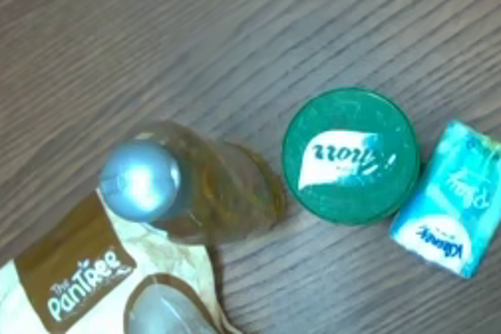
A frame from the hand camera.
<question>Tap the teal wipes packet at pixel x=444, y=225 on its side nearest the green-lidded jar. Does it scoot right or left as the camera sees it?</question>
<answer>right</answer>
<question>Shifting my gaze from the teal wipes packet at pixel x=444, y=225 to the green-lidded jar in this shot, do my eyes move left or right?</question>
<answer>left</answer>
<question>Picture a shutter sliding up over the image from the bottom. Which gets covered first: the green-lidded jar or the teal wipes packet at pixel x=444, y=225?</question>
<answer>the teal wipes packet</answer>
